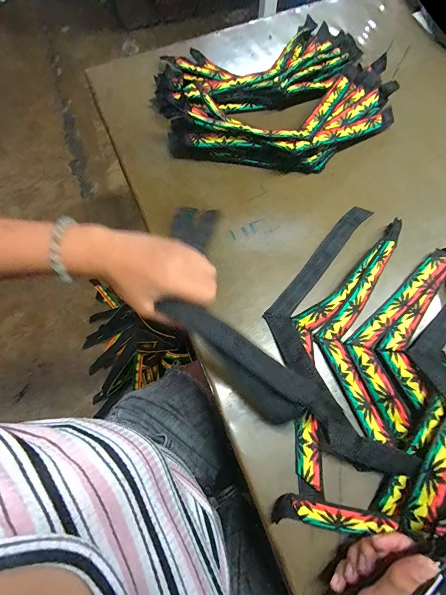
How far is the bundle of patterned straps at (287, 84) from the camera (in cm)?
49.0
